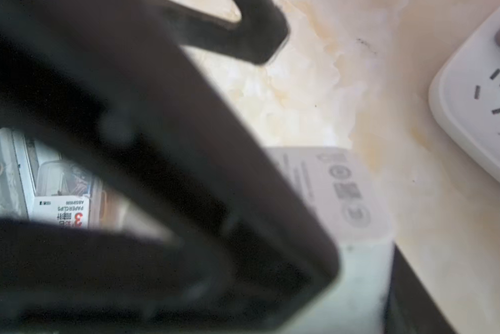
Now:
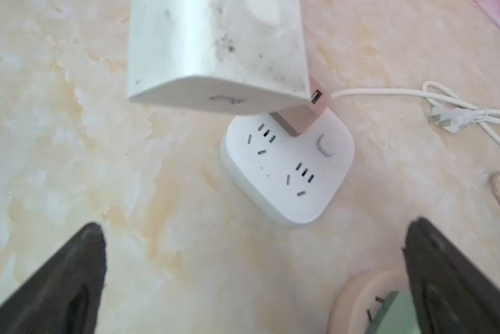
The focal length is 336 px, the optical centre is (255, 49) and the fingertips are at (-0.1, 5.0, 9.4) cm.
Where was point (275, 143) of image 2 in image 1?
out of view
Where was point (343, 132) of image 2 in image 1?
out of view
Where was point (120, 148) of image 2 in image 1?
[308, 100]
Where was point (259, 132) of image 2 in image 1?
[492, 81]
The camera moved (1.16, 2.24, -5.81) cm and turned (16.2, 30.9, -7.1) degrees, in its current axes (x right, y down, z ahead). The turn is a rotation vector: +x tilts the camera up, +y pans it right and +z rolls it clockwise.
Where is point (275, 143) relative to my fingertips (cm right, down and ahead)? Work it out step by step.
Same point in image 1: out of view, so can't triangulate
Depth by eye ≈ 27.4 cm
Right of the camera ≈ 1.6 cm
Down from the camera ≈ 7.2 cm
From the fingertips = (right, down, depth) - fingertips = (1.6, 7.2, 27.4) - (-0.1, 5.0, 9.4) = (1.7, 2.2, 18.0) cm
Is that point where the fingertips would close? no
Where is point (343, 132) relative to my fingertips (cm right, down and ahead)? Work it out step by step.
Same point in image 1: out of view, so can't triangulate
Depth by eye ≈ 30.0 cm
Right of the camera ≈ 7.8 cm
Down from the camera ≈ 6.9 cm
From the fingertips = (right, down, depth) - fingertips = (7.8, 6.9, 30.0) - (-0.1, 5.0, 9.4) = (7.9, 1.9, 20.6) cm
Is that point where the fingertips would close? no
